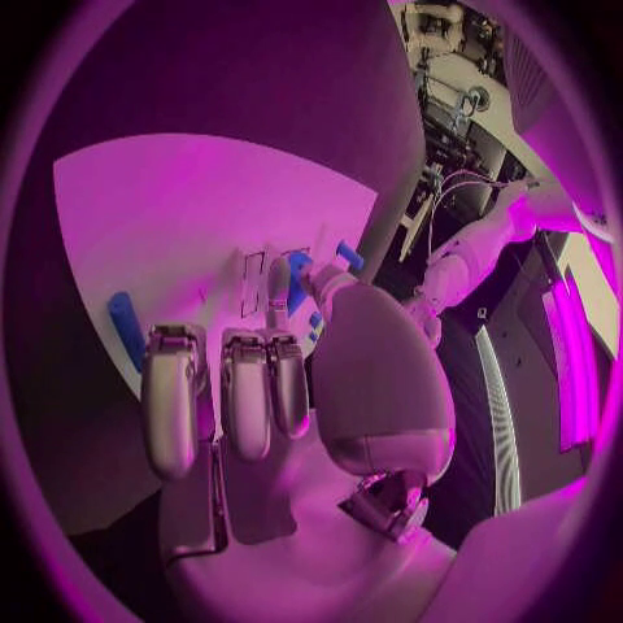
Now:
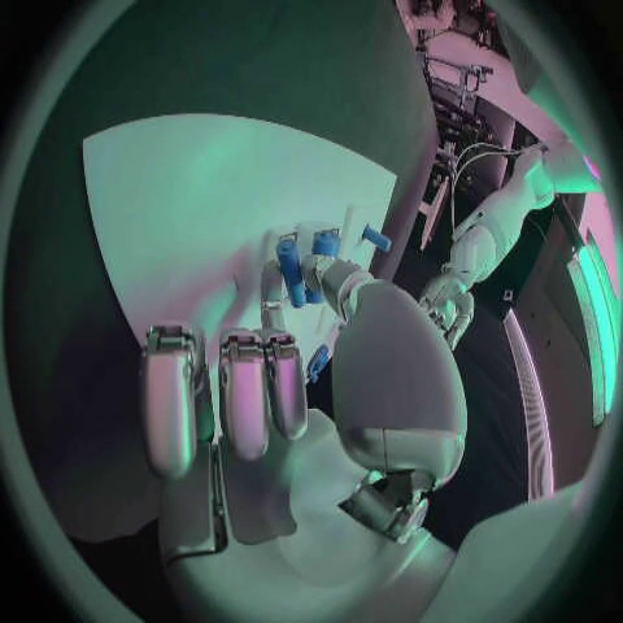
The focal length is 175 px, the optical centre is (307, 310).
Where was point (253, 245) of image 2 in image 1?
[225, 262]
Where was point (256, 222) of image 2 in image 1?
[228, 240]
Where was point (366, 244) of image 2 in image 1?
[339, 260]
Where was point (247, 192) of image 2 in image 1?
[220, 212]
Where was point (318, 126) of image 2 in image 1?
[299, 146]
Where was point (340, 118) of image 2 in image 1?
[323, 139]
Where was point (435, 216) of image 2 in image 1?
[416, 229]
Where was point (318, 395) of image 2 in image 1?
hidden
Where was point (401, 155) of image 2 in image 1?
[384, 174]
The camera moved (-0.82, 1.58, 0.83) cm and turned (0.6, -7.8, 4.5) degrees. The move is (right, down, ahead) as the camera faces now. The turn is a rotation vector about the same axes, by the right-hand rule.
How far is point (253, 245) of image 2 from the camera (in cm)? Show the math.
Same point in image 1: (225, 262)
Lens distortion: too large to triangulate
Estimated depth ≈ 13.1 cm
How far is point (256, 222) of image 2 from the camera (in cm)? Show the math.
Same point in image 1: (228, 240)
Lens distortion: too large to triangulate
Estimated depth ≈ 12.3 cm
